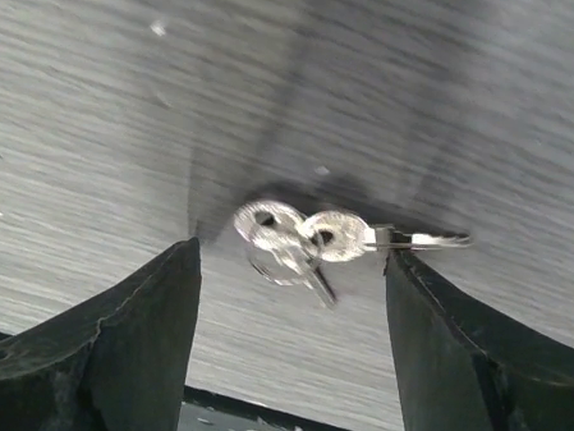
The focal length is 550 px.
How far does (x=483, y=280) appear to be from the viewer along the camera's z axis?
15.2cm

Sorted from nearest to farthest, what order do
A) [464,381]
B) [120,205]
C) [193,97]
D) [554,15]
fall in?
[464,381] < [554,15] < [193,97] < [120,205]

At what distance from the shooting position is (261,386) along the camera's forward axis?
19.7 cm

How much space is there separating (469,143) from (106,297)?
0.085m

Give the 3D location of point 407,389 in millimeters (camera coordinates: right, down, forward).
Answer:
(25, 37, 117)

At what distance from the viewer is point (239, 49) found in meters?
0.117

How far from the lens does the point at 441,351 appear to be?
88 mm

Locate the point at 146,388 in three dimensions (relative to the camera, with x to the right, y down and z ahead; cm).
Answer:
(-2.5, 3.1, 10.1)

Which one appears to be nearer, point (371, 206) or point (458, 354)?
point (458, 354)

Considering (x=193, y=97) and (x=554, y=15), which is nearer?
(x=554, y=15)

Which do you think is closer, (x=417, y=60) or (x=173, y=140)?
(x=417, y=60)

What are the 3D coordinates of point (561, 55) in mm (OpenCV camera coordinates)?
(56, -33, 110)

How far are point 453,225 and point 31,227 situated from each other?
117 mm

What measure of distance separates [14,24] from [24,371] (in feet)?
0.283

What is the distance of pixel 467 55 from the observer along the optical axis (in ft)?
0.368

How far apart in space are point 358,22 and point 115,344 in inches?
2.98

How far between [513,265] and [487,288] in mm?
11

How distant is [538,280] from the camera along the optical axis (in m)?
0.150

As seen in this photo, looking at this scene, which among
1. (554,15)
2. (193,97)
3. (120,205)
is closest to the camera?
(554,15)

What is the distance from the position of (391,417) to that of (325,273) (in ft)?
0.247

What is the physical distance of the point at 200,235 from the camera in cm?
15.3

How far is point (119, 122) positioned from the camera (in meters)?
0.132

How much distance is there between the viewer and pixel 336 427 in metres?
0.211
